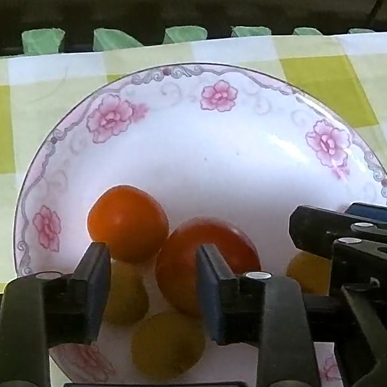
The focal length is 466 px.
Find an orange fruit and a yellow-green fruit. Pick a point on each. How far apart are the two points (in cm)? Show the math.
Orange fruit: pixel (127, 221), depth ≈ 18.9 cm
Yellow-green fruit: pixel (167, 345), depth ≈ 17.1 cm
Offset across the image ≈ 5.0 cm
Depth offset = 18.9 - 17.1 = 1.8 cm
Total distance = sqrt(offset across the image^2 + depth offset^2) = sqrt(5.0^2 + 1.8^2) = 5.3 cm
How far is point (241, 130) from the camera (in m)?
0.249
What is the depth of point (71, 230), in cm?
20.5
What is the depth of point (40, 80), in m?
0.263
